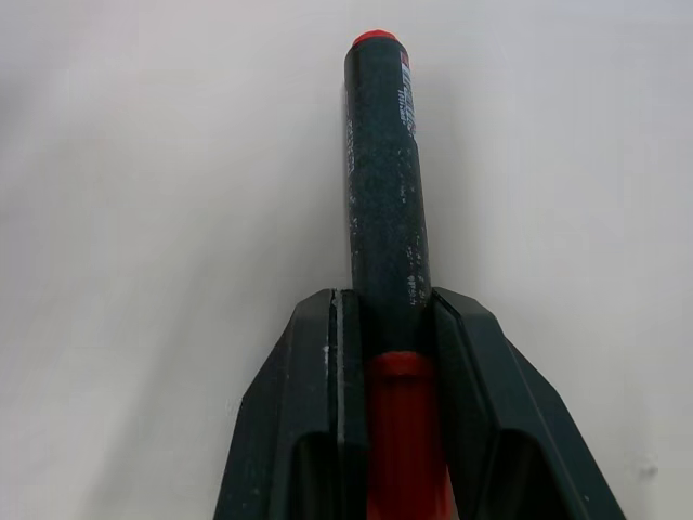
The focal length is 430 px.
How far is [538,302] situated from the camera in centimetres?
10.0

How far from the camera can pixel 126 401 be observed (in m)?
0.091

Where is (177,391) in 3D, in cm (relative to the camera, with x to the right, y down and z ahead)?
(-3.6, 2.9, 9.2)

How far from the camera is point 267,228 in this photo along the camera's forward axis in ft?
0.356

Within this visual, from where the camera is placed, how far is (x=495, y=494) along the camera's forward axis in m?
0.062

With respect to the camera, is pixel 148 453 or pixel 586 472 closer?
pixel 586 472

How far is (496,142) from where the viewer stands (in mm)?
120

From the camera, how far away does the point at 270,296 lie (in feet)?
0.332

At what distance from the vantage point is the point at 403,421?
0.076m

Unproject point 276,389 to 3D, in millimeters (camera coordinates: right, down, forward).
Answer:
(-10, 20, 65)

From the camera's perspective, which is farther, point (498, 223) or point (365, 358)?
point (498, 223)

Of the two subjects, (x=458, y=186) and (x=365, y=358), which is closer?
(x=365, y=358)

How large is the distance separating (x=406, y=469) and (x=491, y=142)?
0.088 meters

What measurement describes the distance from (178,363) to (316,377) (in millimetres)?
46

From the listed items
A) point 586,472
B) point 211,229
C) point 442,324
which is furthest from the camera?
point 211,229

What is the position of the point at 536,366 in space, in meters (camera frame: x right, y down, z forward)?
(0.043, 0.024, 0.095)

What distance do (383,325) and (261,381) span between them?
0.027 meters

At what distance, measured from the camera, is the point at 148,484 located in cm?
8.5

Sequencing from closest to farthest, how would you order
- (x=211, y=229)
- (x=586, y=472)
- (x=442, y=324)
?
1. (x=586, y=472)
2. (x=442, y=324)
3. (x=211, y=229)

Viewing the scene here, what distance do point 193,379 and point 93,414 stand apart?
0.071 feet

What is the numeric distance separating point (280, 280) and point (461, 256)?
0.045 meters

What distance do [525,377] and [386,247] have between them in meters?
0.036

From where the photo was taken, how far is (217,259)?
0.344 feet
